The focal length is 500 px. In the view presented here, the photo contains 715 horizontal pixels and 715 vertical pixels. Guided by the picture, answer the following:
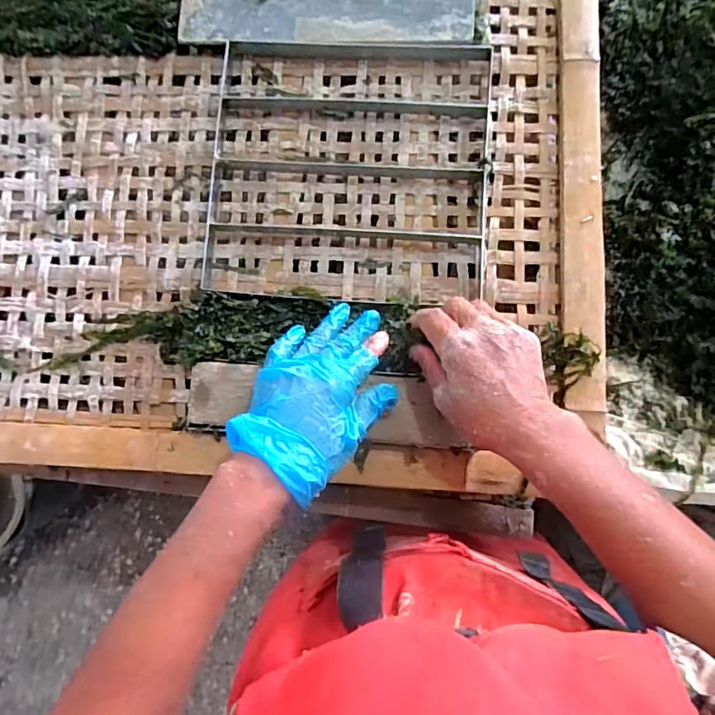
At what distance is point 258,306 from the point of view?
1.453 ft

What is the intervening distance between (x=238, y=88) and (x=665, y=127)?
0.446 m

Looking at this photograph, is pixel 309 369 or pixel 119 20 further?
pixel 119 20

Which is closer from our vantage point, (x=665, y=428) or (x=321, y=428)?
(x=321, y=428)

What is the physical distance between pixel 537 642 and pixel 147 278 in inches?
16.40

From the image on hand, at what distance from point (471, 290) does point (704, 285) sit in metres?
0.242

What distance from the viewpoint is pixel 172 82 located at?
0.489 meters

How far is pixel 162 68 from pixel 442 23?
26.9cm

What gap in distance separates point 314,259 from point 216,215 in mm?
100

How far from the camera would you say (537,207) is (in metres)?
0.466

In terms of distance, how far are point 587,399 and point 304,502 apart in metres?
0.251

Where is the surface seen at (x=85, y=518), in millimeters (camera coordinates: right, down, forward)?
(-676, 399, 1253)

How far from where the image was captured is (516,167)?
46.2 centimetres

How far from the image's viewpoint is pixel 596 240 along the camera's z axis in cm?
44.2

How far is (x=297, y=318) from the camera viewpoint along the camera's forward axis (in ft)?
1.448

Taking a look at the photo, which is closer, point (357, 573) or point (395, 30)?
point (357, 573)

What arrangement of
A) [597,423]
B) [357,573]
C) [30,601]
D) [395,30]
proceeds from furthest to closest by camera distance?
[30,601] → [395,30] → [597,423] → [357,573]

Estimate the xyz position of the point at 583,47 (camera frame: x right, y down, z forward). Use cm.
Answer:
(20.8, -28.6, 46.6)

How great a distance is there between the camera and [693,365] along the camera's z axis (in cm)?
49.2

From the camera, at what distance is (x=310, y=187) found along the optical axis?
46.8cm

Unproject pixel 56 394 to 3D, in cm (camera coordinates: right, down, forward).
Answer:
(-27.7, 3.4, 46.4)

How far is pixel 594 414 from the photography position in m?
0.423

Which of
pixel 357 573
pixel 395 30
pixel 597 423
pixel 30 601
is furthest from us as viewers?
pixel 30 601
